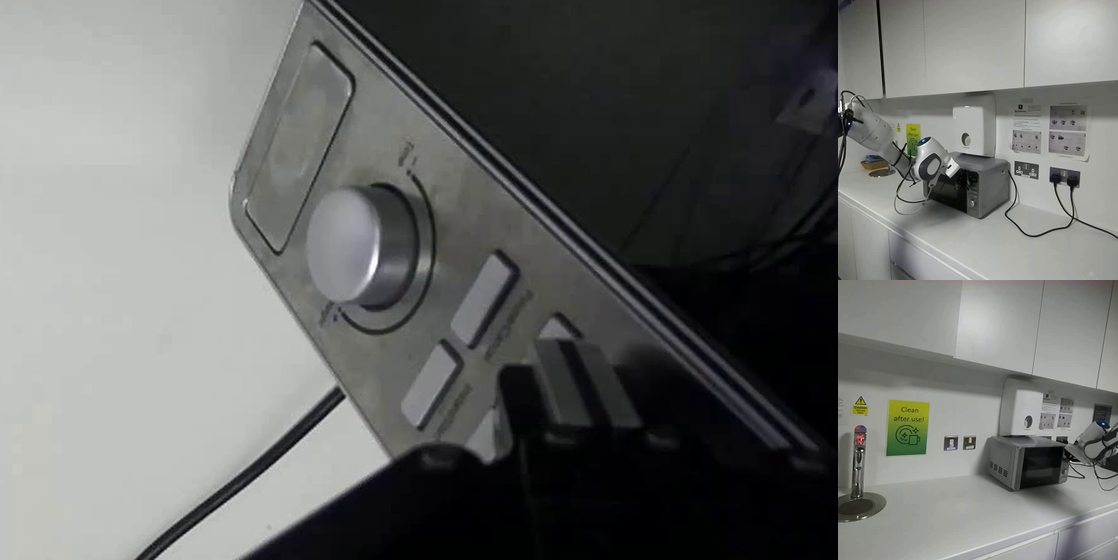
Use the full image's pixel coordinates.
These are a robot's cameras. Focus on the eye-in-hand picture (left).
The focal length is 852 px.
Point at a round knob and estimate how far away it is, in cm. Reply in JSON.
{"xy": [362, 245], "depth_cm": 21.1}
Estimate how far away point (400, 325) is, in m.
0.216
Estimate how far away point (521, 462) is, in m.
0.121
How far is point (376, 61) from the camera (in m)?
0.225
